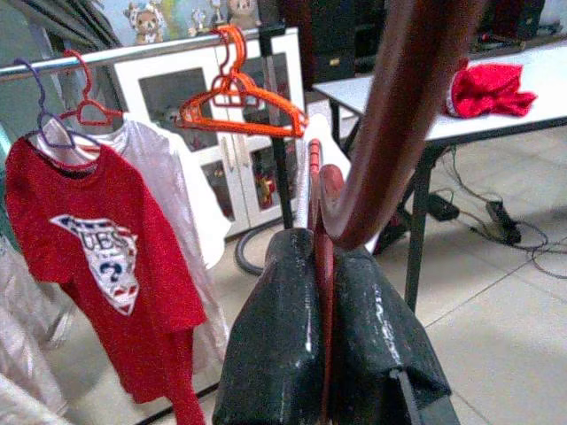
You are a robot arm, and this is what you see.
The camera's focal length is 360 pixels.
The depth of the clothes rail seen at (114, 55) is 60.9 centimeters.
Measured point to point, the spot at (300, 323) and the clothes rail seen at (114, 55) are 68.5 centimeters apart.
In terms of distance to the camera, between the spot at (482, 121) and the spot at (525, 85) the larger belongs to the spot at (525, 85).
